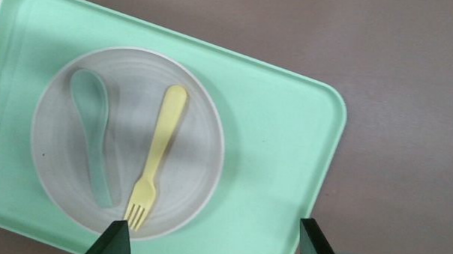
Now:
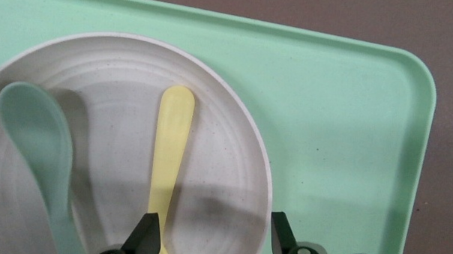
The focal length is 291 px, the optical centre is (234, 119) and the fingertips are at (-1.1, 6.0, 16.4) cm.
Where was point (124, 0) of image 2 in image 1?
[153, 27]
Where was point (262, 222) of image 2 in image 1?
[217, 170]
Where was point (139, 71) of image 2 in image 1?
[155, 72]
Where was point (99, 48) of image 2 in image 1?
[133, 55]
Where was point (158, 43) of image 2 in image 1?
[169, 59]
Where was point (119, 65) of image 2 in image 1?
[144, 67]
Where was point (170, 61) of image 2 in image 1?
[175, 70]
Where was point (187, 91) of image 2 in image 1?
[183, 89]
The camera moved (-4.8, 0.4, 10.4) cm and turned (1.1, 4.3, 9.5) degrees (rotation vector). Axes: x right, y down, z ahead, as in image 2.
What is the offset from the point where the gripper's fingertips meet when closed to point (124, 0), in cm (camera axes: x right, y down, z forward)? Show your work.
Match in image 1: (153, 27)
Lens distortion: small
Without the rotation = (153, 27) rotated by (-1.1, -4.3, -9.5) degrees = (115, 47)
Parallax in y = 47 - 0 = 47 px
Pixels from centre = 47 - 119 = -72 px
Depth = (focal length * move down - pixels from centre * move ahead) / parallax = (291 * 0.4 - (-72) * 10.4) / 47 = (116.4 - (-748.8)) / 47 = 865.2 / 47 = 18.4 cm
Right of the camera = (x - centre x) * depth / focal length = (124 - 234) * 18.4 / 291 = -7.0 cm
Down from the camera = (y - centre y) * depth / focal length = (0 - 119) * 18.4 / 291 = -7.5 cm
From the fingertips = (right, down, depth) - fingertips = (-7.0, -7.5, 18.4) - (-1.1, 6.0, 16.4) = (-5.9, -13.5, 2.0) cm
Would the fingertips close on that exact spot? no
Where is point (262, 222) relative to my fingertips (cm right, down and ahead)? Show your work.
Match in image 1: (217, 170)
Lens distortion: small
Without the rotation = (217, 170) rotated by (-1.1, -4.3, -9.5) degrees = (204, 180)
Parallax in x = 204 - 262 = -58 px
Pixels from centre = 204 - 234 = -30 px
Depth = (focal length * move right - pixels from centre * move ahead) / parallax = (291 * (-4.8) - (-30) * 10.4) / (-58) = (-1396.8 - (-312)) / (-58) = -1084.8 / (-58) = 18.7 cm
Right of the camera = (x - centre x) * depth / focal length = (262 - 234) * 18.7 / 291 = 1.8 cm
Down from the camera = (y - centre y) * depth / focal length = (222 - 119) * 18.7 / 291 = 6.6 cm
From the fingertips = (right, down, depth) - fingertips = (1.8, 6.6, 18.7) - (-1.1, 6.0, 16.4) = (2.9, 0.6, 2.3) cm
Would the fingertips close on that exact spot? no
